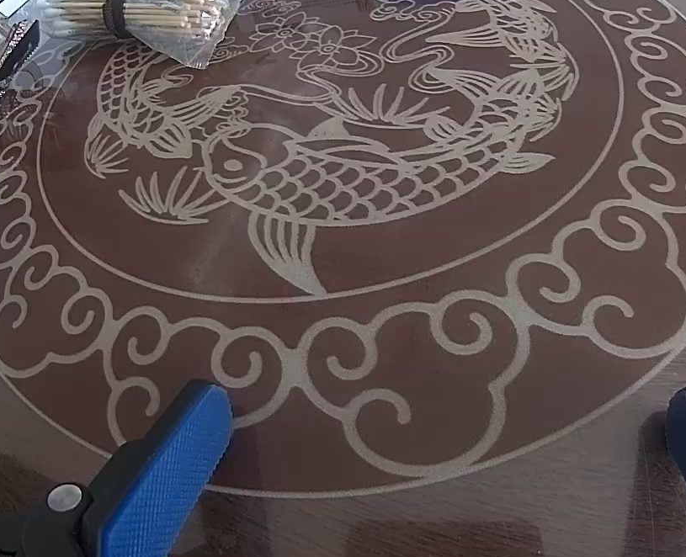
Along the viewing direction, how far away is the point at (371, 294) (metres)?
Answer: Maybe 0.132 metres.
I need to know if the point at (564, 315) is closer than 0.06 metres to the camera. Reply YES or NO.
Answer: NO
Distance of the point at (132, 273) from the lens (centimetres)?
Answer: Maybe 14.9 centimetres.
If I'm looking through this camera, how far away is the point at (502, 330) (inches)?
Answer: 4.8 inches, roughly.
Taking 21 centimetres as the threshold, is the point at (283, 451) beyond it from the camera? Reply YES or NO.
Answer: NO
